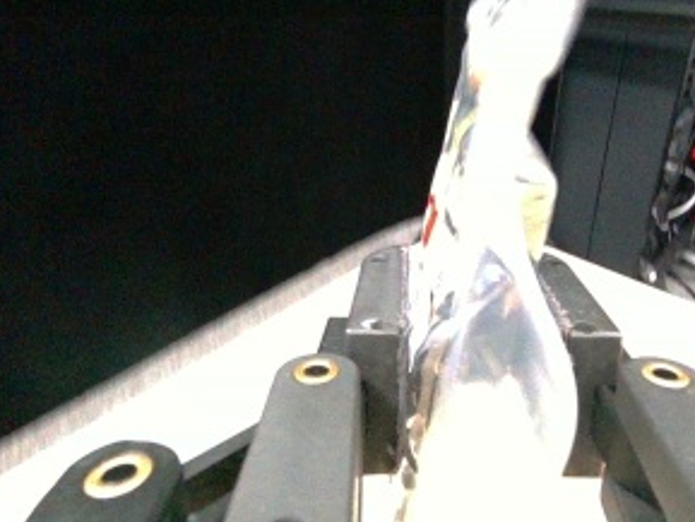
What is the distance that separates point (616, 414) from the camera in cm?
6.8

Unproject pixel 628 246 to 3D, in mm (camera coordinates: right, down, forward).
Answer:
(676, -34, 1182)

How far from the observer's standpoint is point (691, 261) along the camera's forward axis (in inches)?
57.65

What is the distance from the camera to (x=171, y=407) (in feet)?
1.105

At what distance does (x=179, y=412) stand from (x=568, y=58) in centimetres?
108.8

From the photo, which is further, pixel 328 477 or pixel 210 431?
pixel 210 431

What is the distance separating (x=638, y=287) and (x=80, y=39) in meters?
0.725

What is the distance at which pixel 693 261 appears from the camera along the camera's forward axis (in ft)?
4.797

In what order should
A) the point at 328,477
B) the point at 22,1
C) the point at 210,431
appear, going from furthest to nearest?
the point at 22,1, the point at 210,431, the point at 328,477

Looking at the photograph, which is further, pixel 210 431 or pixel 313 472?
pixel 210 431

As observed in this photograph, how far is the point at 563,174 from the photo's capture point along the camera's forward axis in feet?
4.001

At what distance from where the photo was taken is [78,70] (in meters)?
0.721

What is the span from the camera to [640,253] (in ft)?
3.896

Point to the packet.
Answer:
[489,311]

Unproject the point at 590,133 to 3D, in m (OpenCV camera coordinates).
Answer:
(0.553, -0.291, 1.127)

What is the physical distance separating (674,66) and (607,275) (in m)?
0.806

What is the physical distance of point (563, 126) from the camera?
116.4cm

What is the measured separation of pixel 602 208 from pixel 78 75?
1.077 meters
